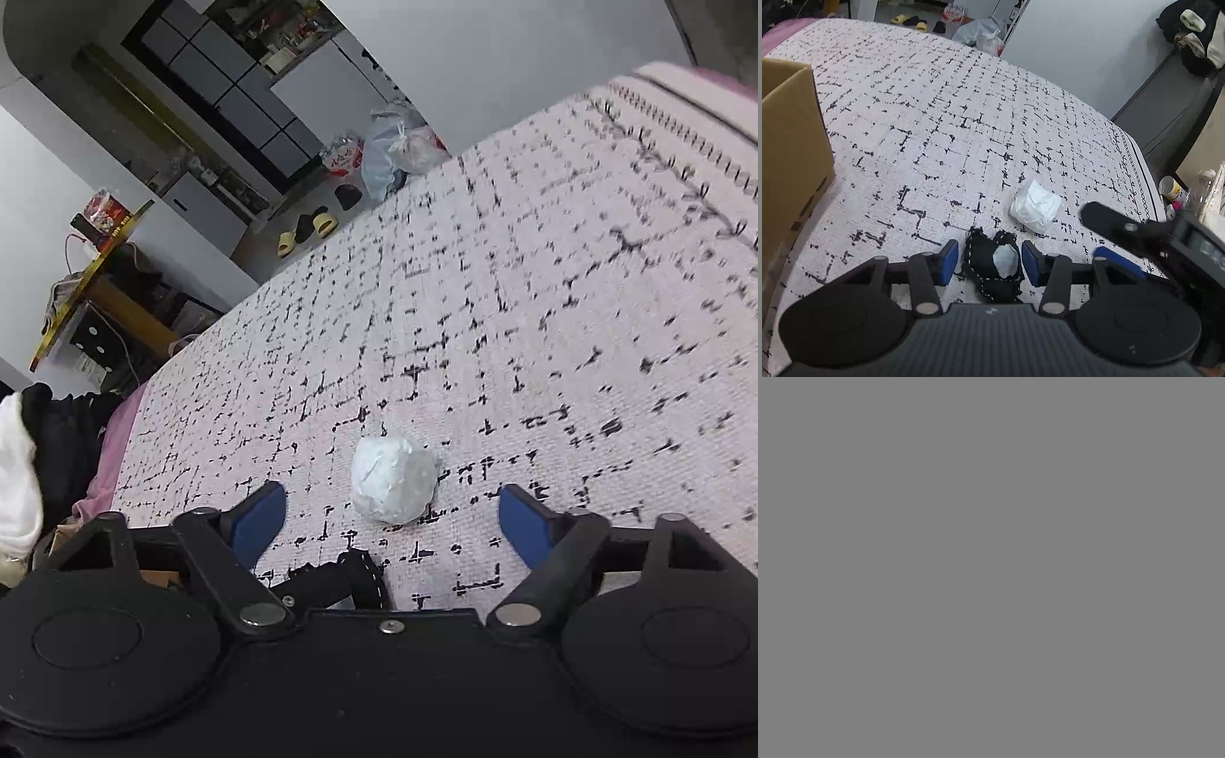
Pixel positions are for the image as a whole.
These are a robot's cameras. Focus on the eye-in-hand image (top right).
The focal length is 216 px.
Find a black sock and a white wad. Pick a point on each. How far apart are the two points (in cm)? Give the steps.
Black sock: pixel (985, 279), depth ≈ 14.4 cm
White wad: pixel (1036, 207), depth ≈ 18.9 cm
Gap across the image ≈ 6.6 cm
Depth gap = 18.9 - 14.4 = 4.5 cm
Straight-line distance = √(gap across the image² + depth gap²) = √(6.6² + 4.5²) = 8.0 cm
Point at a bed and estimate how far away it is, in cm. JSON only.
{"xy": [941, 122], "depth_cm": 23.4}
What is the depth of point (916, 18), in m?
1.385
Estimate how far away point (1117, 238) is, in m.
0.098
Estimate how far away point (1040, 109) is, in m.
0.340
